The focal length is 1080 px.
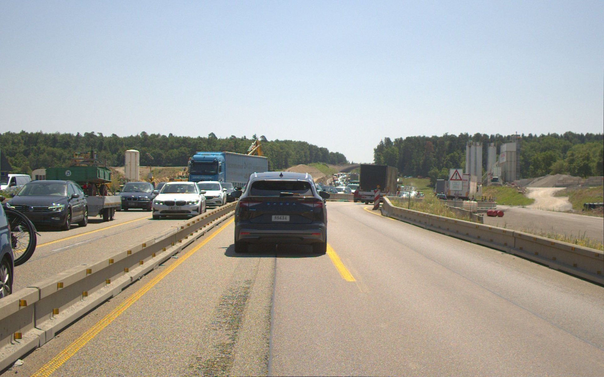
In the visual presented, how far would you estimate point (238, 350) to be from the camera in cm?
942

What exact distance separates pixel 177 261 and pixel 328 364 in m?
10.6

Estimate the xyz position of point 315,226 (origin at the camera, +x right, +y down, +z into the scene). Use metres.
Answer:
(0.29, 0.77, 19.96)

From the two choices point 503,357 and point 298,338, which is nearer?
point 503,357

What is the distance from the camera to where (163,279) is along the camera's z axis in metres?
15.8

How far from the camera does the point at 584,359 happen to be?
9333mm

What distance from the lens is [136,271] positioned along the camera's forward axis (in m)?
15.1

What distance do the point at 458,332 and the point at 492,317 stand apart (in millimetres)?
1512

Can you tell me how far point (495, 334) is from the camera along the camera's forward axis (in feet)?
35.4

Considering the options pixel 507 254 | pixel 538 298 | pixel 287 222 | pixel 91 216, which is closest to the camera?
pixel 538 298

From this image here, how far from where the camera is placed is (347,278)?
16.3 m

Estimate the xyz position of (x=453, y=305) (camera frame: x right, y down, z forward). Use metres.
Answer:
(1.87, 1.47, 13.17)

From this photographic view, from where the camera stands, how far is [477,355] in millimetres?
9592

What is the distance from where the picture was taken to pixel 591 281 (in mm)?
17524

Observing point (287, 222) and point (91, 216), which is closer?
point (287, 222)

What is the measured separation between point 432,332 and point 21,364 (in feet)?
13.7

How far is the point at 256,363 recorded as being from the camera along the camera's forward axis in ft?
28.6

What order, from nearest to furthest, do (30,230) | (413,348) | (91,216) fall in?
(413,348) < (30,230) < (91,216)

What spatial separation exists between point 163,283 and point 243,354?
6217 millimetres

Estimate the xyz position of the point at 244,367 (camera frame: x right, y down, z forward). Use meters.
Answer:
(-0.44, 1.44, 8.57)

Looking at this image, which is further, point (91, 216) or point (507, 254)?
point (91, 216)

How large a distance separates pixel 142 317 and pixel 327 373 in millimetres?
3772

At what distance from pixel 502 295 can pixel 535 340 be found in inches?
175
